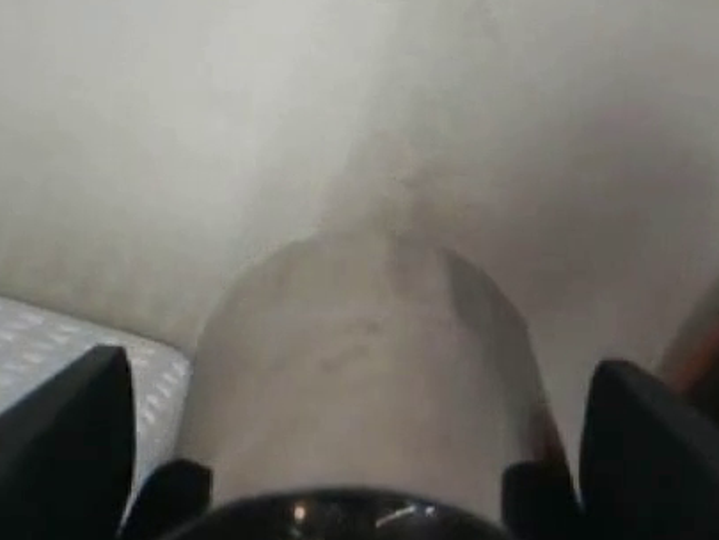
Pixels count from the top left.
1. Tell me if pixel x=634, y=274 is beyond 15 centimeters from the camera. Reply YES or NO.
YES
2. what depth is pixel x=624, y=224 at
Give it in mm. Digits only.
205
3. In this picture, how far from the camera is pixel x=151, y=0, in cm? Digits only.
20.2
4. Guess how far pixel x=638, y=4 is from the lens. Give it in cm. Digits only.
19.4
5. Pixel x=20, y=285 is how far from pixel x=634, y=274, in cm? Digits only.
15.0
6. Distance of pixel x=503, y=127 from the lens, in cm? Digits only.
20.2
